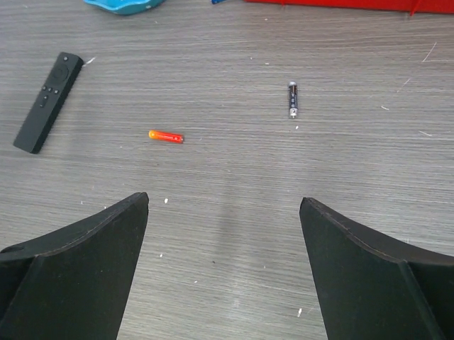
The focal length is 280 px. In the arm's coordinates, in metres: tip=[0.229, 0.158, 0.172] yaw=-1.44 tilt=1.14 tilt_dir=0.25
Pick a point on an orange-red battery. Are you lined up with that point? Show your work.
Orange-red battery: at (154, 134)
Going straight down, the gripper lands at: (259, 222)
Error right in the picture ≈ -0.123 m
Error up in the picture ≈ 0.104 m
Picture right, in the arm's axes = (cos(yaw), sin(yaw)) = (cos(-1.44), sin(-1.44)) = (0.130, -0.991)
Picture up, in the arm's axes = (-sin(yaw), cos(yaw)) = (0.991, 0.130)
Move = error right * picture right + error up * picture up = -0.123 * (0.130, -0.991) + 0.104 * (0.991, 0.130) = (0.087, 0.135) m
New position = tip + move = (0.229, 0.158) + (0.087, 0.135) = (0.316, 0.293) m
Length of the move = sqrt(0.087^2 + 0.135^2) = 0.161 m
Lined up (within 0.02 m)? 0.161 >= 0.02, so no
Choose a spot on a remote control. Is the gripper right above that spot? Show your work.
Remote control: at (38, 123)
Going straight down, the gripper lands at: (259, 222)
Error right in the picture ≈ -0.294 m
Error up in the picture ≈ 0.132 m
Picture right, in the arm's axes = (cos(yaw), sin(yaw)) = (cos(-1.44), sin(-1.44)) = (0.130, -0.991)
Picture up, in the arm's axes = (-sin(yaw), cos(yaw)) = (0.991, 0.130)
Move = error right * picture right + error up * picture up = -0.294 * (0.130, -0.991) + 0.132 * (0.991, 0.130) = (0.093, 0.309) m
New position = tip + move = (0.229, 0.158) + (0.093, 0.309) = (0.322, 0.467) m
Length of the move = sqrt(0.093^2 + 0.309^2) = 0.323 m
Lined up (within 0.02 m)? 0.323 >= 0.02, so no
